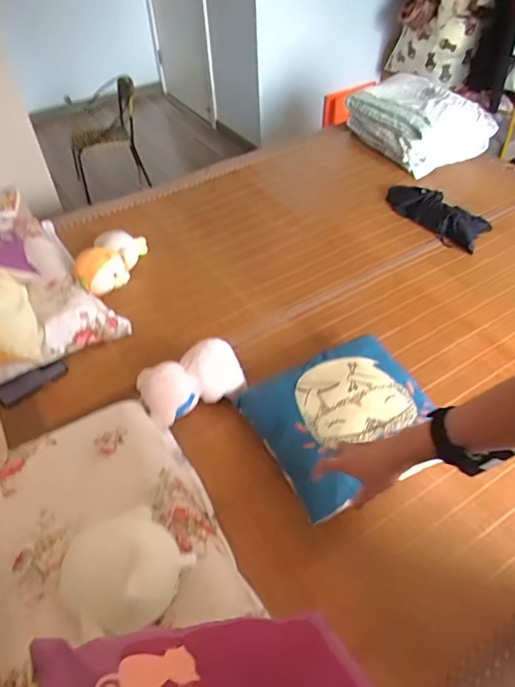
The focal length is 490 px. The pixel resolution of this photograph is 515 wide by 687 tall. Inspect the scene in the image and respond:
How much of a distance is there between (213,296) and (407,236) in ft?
1.988

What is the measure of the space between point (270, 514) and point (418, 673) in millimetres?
327

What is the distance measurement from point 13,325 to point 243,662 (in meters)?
1.006

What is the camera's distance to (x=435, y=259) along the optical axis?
54.28 inches

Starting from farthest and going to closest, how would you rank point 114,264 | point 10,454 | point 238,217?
point 238,217, point 114,264, point 10,454

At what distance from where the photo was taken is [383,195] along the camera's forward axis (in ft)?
5.342

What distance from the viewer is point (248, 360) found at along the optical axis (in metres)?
1.310

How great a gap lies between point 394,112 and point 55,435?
4.835ft

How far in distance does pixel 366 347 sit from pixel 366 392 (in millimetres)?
172

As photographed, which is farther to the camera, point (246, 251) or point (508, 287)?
point (246, 251)

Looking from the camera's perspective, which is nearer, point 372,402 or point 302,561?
point 302,561

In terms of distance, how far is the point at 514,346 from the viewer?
3.774 ft

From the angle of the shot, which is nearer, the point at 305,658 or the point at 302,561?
the point at 305,658

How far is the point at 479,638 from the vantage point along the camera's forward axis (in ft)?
2.564

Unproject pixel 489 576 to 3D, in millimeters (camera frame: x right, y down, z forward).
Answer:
(395, 396, 841)

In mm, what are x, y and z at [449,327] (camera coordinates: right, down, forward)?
(472, -39, 1212)

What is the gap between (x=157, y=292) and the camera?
1388 millimetres

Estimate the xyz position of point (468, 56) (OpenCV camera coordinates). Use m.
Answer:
(0.853, -1.159, 2.000)

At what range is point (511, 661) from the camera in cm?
76.0

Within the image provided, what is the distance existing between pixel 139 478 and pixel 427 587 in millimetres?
540

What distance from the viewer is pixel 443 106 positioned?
1599 millimetres

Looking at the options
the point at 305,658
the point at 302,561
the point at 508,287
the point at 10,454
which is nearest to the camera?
the point at 305,658

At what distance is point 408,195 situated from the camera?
5.043 ft
